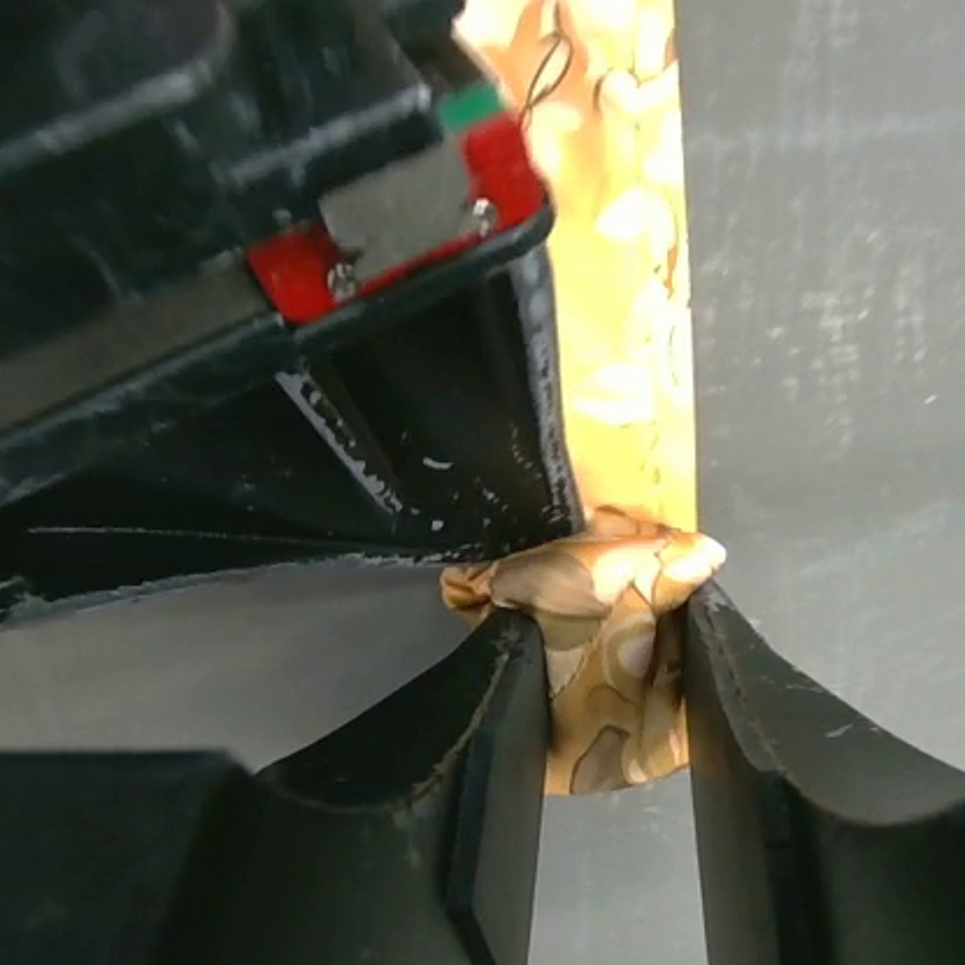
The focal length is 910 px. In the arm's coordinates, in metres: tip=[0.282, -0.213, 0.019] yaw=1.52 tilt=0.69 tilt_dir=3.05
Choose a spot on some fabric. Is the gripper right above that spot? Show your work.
Fabric: pixel (605, 589)
Going straight down, the gripper lands at: (615, 601)
Offset right in the picture ≈ -0.002 m
Offset up in the picture ≈ 0.007 m
Picture right, in the arm's axes = (cos(yaw), sin(yaw)) = (cos(1.52), sin(1.52)) = (0.051, 0.999)
Picture up, in the arm's axes = (-sin(yaw), cos(yaw)) = (-0.999, 0.051)
Move = offset right × picture right + offset up × picture up = -0.002 × (0.051, 0.999) + 0.007 × (-0.999, 0.051) = (-0.007, -0.002) m
Goal = tip + move = (0.282, -0.213) + (-0.007, -0.002) = (0.275, -0.215) m
Length of the move = √((-0.007)² + (-0.002)²) = 0.007 m
Lined up (within 0.02 m)? 0.007 < 0.02, so yes
